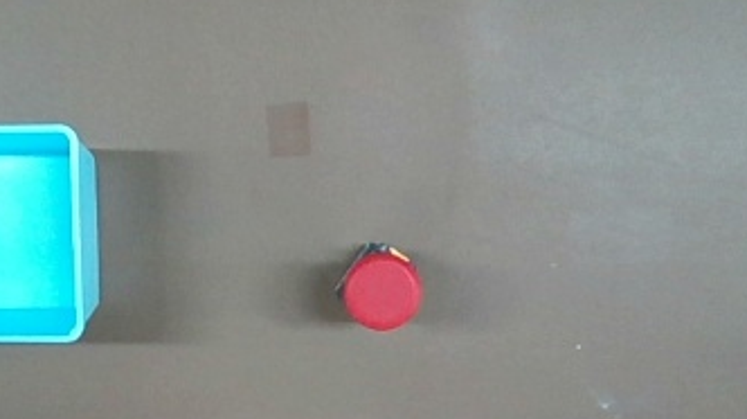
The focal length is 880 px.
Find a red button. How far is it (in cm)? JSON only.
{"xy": [381, 291], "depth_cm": 43.4}
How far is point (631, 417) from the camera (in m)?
0.52
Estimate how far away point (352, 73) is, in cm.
49.3
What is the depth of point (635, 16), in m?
0.49
